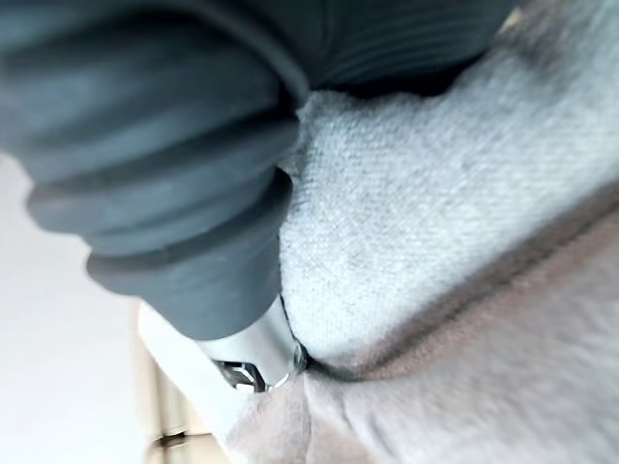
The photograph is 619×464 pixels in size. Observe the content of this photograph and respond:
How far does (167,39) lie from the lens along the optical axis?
62 mm

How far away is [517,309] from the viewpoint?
9.2cm

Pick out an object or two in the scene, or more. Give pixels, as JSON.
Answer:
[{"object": "cushion", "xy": [455, 242]}]

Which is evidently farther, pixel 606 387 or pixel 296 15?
pixel 606 387

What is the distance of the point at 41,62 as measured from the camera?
0.082 meters

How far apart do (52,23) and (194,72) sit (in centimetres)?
4.8

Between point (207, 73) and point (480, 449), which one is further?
point (480, 449)

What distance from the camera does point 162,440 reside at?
2.573ft

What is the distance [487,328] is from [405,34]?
0.292ft

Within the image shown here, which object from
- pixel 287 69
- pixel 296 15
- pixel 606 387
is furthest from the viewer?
pixel 606 387

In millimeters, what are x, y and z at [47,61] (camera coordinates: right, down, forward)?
(-73, -52, 82)

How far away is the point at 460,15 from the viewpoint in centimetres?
6.4

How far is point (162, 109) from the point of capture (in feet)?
0.242

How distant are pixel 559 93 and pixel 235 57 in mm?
95

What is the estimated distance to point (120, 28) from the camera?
0.260 ft

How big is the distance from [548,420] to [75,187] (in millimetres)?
168

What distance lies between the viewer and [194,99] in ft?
0.245

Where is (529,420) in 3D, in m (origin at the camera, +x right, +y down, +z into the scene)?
(0.064, 0.050, 0.082)
